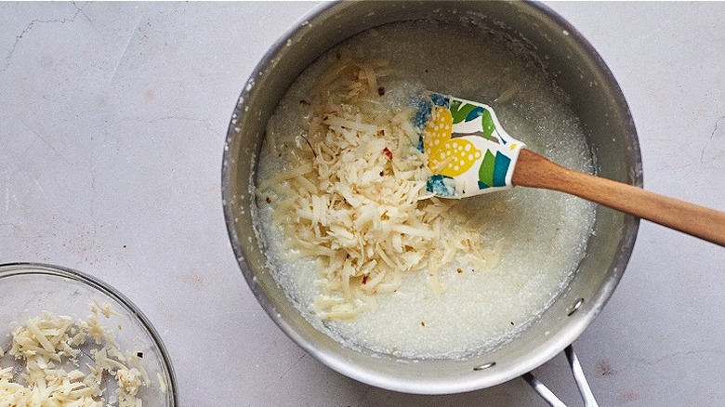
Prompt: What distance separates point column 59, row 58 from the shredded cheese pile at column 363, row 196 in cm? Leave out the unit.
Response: 19.7

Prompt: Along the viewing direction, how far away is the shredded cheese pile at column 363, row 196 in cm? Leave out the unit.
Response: 59.6

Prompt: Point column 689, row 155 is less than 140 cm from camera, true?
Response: yes

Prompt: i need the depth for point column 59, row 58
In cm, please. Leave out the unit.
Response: 64.1

